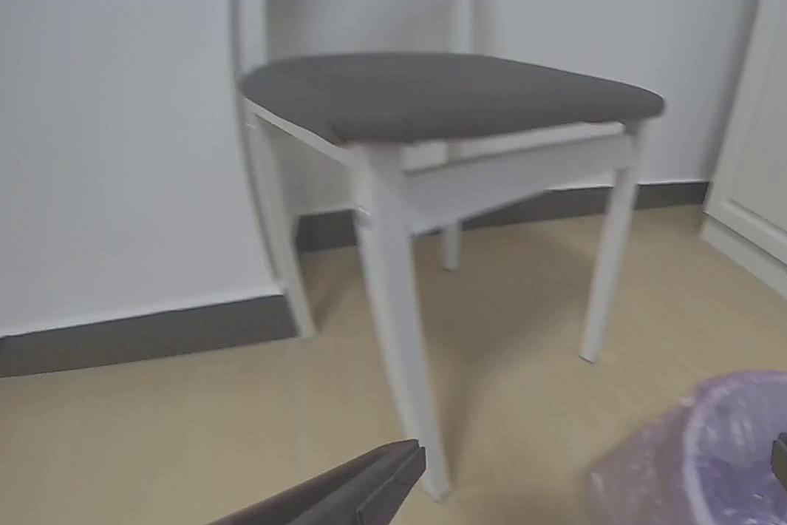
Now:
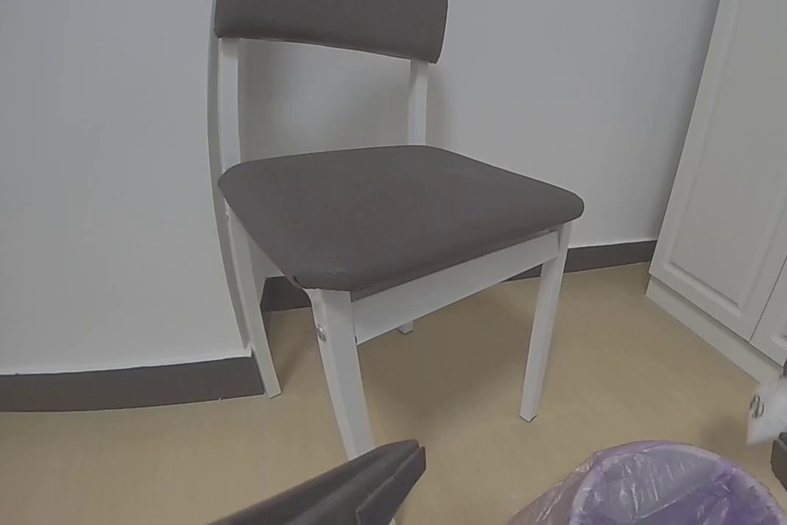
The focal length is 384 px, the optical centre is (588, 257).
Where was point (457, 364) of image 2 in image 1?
[508, 302]
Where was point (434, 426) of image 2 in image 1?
[486, 369]
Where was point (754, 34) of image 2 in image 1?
out of view
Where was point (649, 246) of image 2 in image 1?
[702, 187]
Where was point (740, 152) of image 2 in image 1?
out of view
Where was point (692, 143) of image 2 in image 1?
[753, 70]
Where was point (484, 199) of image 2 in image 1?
[559, 83]
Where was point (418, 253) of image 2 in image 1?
[497, 110]
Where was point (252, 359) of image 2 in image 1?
[284, 298]
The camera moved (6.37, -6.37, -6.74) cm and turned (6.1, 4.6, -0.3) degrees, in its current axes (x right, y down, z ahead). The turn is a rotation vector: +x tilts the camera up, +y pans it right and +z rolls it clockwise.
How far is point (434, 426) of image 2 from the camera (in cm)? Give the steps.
Match in image 1: (486, 369)
Lens distortion: too large to triangulate
Estimated depth ≈ 62.3 cm
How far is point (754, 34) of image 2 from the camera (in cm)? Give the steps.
Match in image 1: out of view, so can't triangulate
Estimated depth ≈ 82.8 cm
